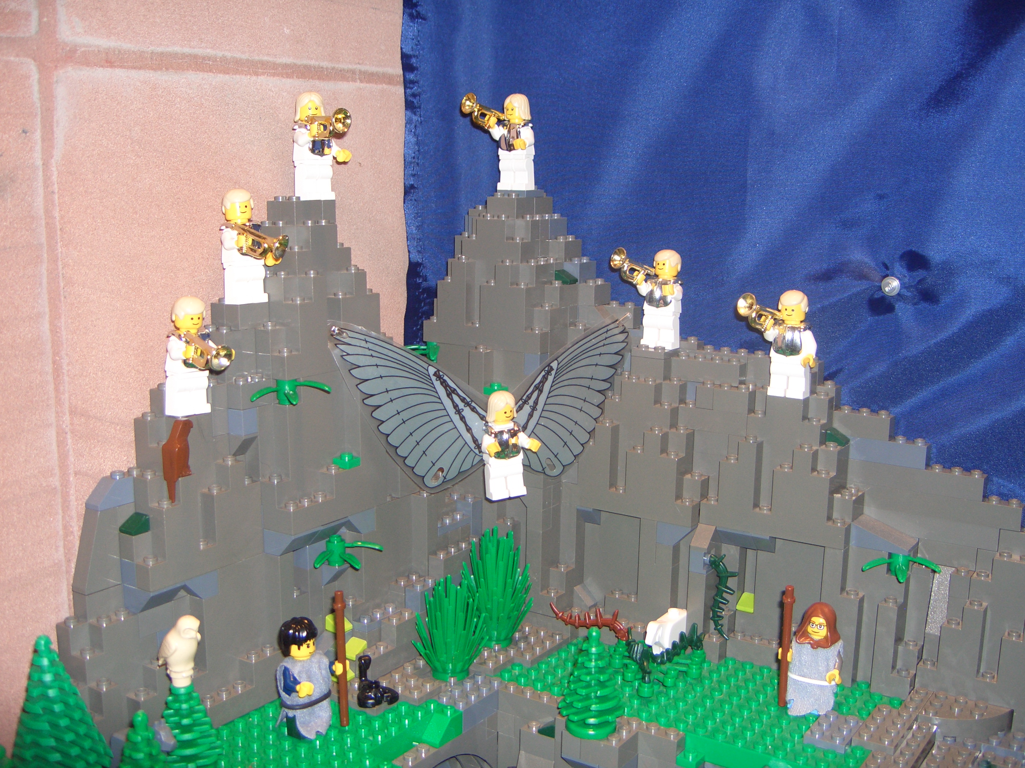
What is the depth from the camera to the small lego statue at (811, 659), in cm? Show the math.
Opposite edges: (817, 602), (812, 712)
Actual span parallel to the image plane ≈ 4.2 cm
Span in pixels = √((817 − 812)² + (712 − 602)²) = 110 px
Focal length ≈ 1150 px
Depth = focal length × actual span / span in pixels = 1150 × 4.2 / 110 = 43.9 cm
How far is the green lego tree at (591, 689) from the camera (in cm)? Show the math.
Opposite edges: (605, 645), (570, 734)
Actual span parallel to the image plane ≈ 3.5 cm
Span in pixels = √((605 − 570)² + (734 − 645)²) = 96 px
Depth = focal length × actual span / span in pixels = 1150 × 3.5 / 96 = 41.9 cm
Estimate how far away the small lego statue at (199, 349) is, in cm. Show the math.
Opposite edges: (196, 297), (182, 417)
Actual span parallel to the image plane ≈ 4.3 cm
Span in pixels = √((196 − 182)² + (417 − 297)²) = 121 px
Depth = focal length × actual span / span in pixels = 1150 × 4.3 / 121 = 40.9 cm
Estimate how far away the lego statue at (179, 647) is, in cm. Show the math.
Opposite edges: (188, 615), (173, 686)
Actual span parallel to the image plane ≈ 2.4 cm
Span in pixels = √((188 − 173)² + (686 − 615)²) = 73 px
Depth = focal length × actual span / span in pixels = 1150 × 2.4 / 73 = 37.8 cm
